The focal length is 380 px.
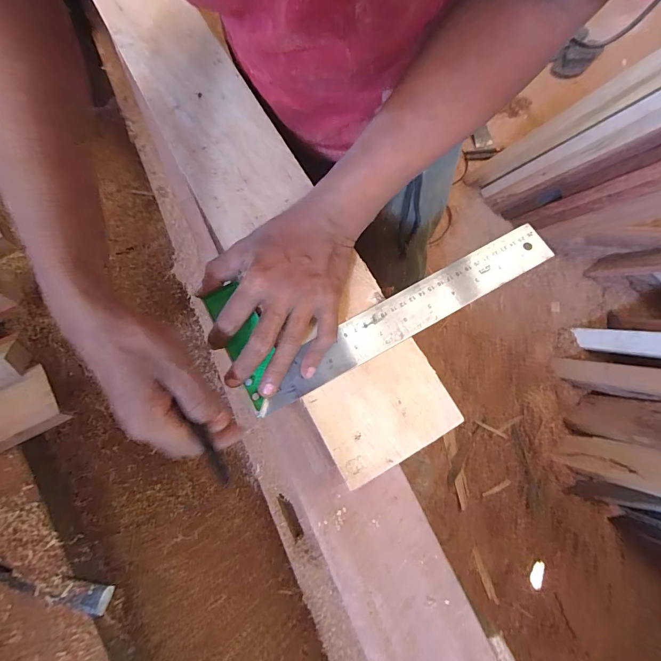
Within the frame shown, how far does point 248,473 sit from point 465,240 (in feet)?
3.715

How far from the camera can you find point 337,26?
22.7 centimetres

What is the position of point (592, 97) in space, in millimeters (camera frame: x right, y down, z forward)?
(646, -575, 931)

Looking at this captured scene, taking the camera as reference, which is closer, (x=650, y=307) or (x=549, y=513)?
(x=549, y=513)

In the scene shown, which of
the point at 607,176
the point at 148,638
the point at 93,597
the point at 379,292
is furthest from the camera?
the point at 607,176

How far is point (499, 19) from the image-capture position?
242mm

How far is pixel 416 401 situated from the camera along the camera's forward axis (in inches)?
12.41

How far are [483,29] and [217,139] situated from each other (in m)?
0.274

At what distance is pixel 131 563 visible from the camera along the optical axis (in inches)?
27.64

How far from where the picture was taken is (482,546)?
3.356ft

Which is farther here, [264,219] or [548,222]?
[548,222]

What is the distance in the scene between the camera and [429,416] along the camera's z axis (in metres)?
0.311

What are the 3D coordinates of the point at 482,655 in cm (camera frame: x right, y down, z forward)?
(15.9, 34.1, 39.7)

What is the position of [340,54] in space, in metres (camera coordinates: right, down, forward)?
(0.007, -0.192, 0.263)

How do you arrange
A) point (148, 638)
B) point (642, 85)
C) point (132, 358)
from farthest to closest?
point (642, 85) → point (148, 638) → point (132, 358)

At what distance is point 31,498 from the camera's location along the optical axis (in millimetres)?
484

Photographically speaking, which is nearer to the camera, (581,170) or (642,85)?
(642,85)

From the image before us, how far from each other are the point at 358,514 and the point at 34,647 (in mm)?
405

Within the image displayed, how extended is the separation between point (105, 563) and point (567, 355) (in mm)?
1266

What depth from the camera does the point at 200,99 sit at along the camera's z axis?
428mm

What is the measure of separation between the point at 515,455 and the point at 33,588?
108.1 cm

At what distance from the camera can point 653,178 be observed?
2.992ft

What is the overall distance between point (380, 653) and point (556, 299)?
3.896 feet
